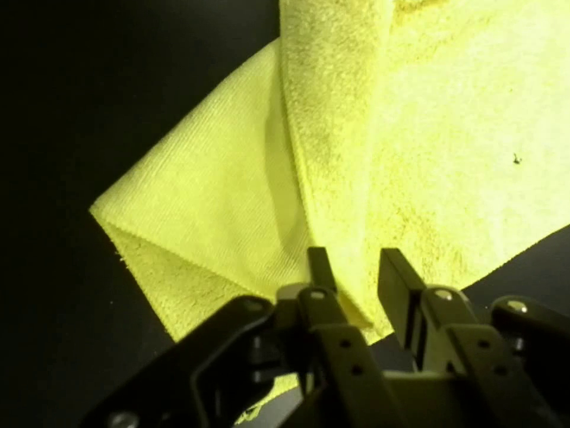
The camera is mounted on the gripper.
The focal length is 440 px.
Determine the distance from the towel at (476, 125) to the spot at pixel (147, 242). (Unit: centimetres) No need to be exact. Tell me briefly.
approx 20 centimeters
How far away does the spot at pixel (475, 57) sit from the point where this was shot in centimetres? No need to be exact. Tell me briefly.
Depth: 25 centimeters.
The spot at pixel (522, 46) is how far from the camera in centimetres? No need to be exact. Answer in a sentence.
It's roughly 25 centimeters from the lens.
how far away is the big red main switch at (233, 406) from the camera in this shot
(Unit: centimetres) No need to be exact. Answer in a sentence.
No big red main switch in view, so I can't say.
